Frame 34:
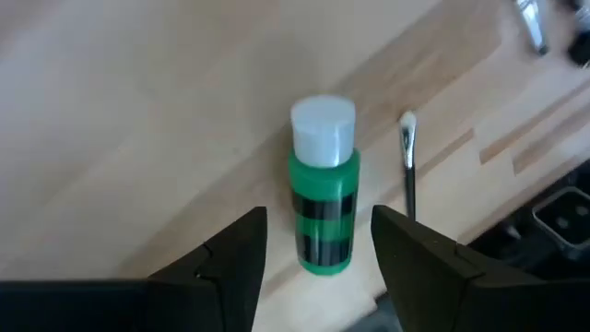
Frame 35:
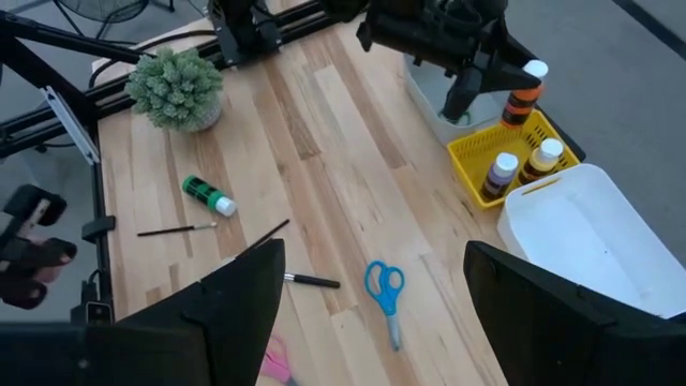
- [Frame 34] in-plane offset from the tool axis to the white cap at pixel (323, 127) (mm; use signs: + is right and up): [0, 31]
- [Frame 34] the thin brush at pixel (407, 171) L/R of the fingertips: right
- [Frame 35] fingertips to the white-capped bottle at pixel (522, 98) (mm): 402
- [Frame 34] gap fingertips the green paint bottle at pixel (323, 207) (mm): 20
